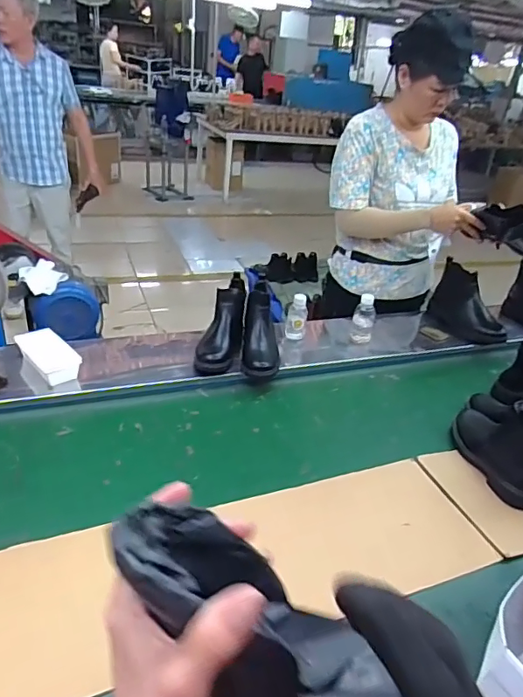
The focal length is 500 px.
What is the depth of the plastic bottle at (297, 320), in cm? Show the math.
Endpoints: (300, 293), (293, 340)
True size ≈ 12.6 cm
Size in pixels = sqrt((300 - 293)^2 + (340 - 293)^2) = 48 px
Depth = focal length * true size / size in pixels = 500 * 12.6 / 48 = 131.2 cm
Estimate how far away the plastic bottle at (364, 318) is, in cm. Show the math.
Endpoints: (369, 293), (357, 344)
True size ≈ 13.7 cm
Size in pixels = sqrt((369 - 357)^2 + (344 - 293)^2) = 52 px
Depth = focal length * true size / size in pixels = 500 * 13.7 / 52 = 131.7 cm
